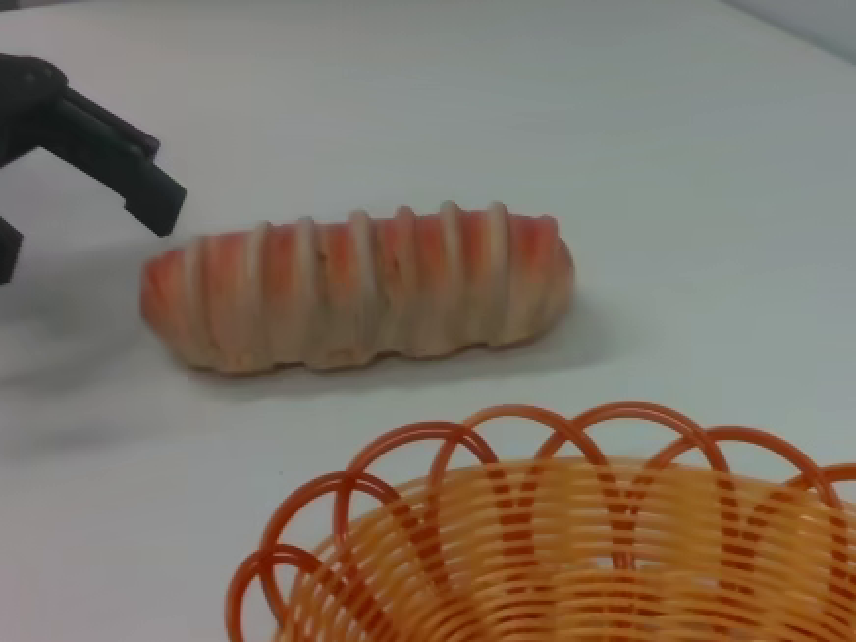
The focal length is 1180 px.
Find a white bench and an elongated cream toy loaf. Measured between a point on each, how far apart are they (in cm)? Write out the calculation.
White bench: at (802, 213), depth ≈ 51.0 cm
Elongated cream toy loaf: at (360, 289), depth ≈ 38.8 cm
Offset in the image plane ≈ 17.3 cm
Depth offset = 51.0 − 38.8 = 12.2 cm
Straight-line distance = √(offset in the image plane² + depth offset²) = √(17.3² + 12.2²) = 21.2 cm
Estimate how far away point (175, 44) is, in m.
0.708
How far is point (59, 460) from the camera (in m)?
0.367
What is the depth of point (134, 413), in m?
0.388
